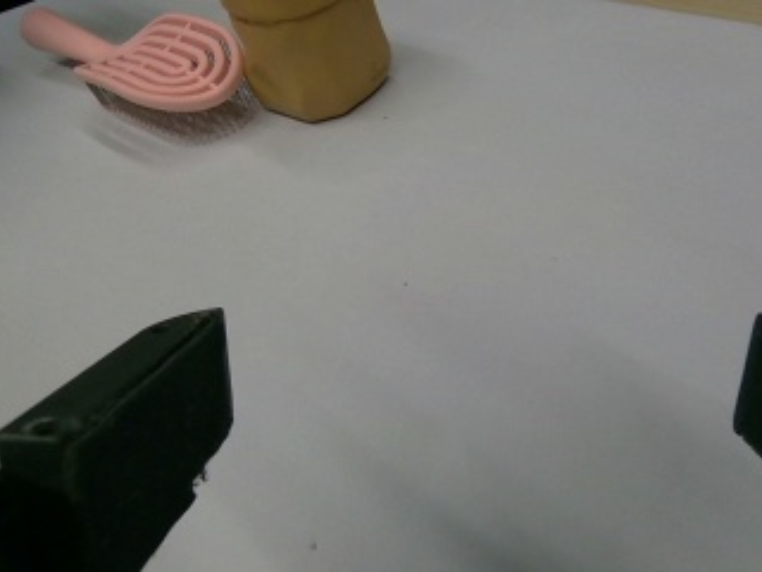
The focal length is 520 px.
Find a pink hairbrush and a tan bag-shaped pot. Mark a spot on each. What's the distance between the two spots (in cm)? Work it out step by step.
Pink hairbrush: pixel (165, 77), depth: about 28.5 cm
Tan bag-shaped pot: pixel (313, 41), depth: about 26.0 cm
Difference in the image plane: about 8.8 cm
Depth difference = 28.5 - 26.0 = 2.5 cm
Straight-line distance = sqrt(difference in the image plane^2 + depth difference^2) = sqrt(8.8^2 + 2.5^2) = 9.1 cm
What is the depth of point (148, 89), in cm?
27.8
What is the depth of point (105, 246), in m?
0.25
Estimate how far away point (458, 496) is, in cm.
15.2
